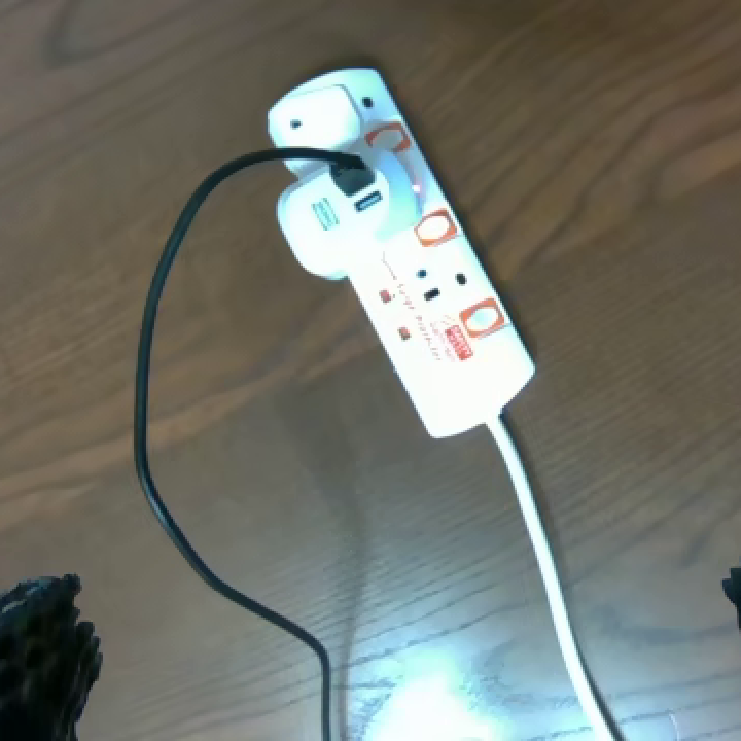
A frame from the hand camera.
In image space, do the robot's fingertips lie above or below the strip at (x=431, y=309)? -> below
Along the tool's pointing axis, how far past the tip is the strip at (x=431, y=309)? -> ~25.8 centimeters
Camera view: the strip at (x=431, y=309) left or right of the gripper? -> right
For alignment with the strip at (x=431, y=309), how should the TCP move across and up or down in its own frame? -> right: 2.3 centimeters, then down: 4.6 centimeters
